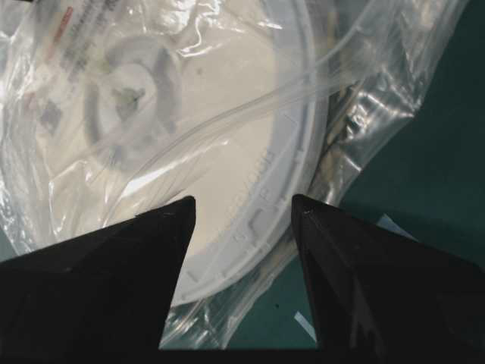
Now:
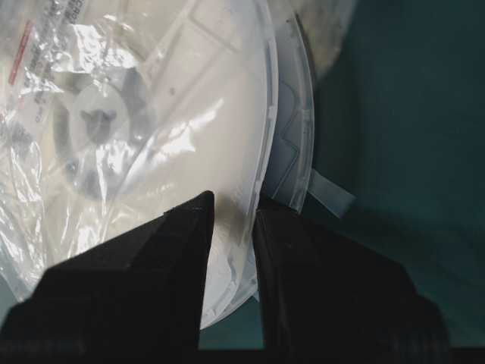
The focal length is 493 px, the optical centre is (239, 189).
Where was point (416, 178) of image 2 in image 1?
out of view
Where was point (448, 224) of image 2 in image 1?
out of view
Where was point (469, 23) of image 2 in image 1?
out of view
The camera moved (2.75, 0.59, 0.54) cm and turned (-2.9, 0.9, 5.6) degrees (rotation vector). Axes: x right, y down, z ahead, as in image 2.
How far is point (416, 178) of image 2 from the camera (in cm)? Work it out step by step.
Match in image 1: out of view, so can't triangulate
Estimated depth ~ 13.8 cm
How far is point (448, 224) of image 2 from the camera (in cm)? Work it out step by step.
Match in image 1: out of view, so can't triangulate
Estimated depth ~ 13.4 cm
